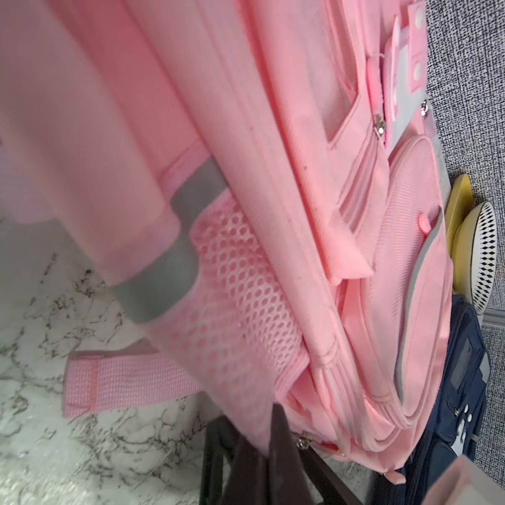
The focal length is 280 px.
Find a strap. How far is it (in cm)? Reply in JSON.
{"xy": [130, 377], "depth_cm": 14.5}
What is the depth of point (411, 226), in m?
0.262
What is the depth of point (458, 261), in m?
0.501
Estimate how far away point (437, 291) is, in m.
0.293
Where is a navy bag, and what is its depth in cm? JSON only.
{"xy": [450, 437], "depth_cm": 44.6}
